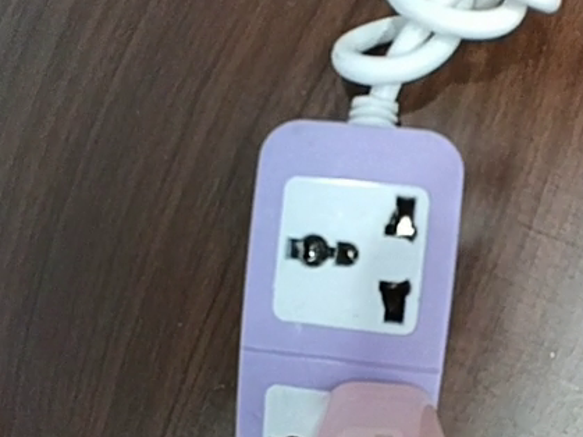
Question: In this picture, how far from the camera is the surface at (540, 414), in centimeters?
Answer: 11.8

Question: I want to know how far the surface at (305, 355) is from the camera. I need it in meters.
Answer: 0.106

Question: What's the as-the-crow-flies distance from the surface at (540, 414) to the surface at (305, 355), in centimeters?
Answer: 7.7

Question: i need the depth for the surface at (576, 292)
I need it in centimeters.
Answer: 11.8

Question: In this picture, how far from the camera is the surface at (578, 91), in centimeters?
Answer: 12.3

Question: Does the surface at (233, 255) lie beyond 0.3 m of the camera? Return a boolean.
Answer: False

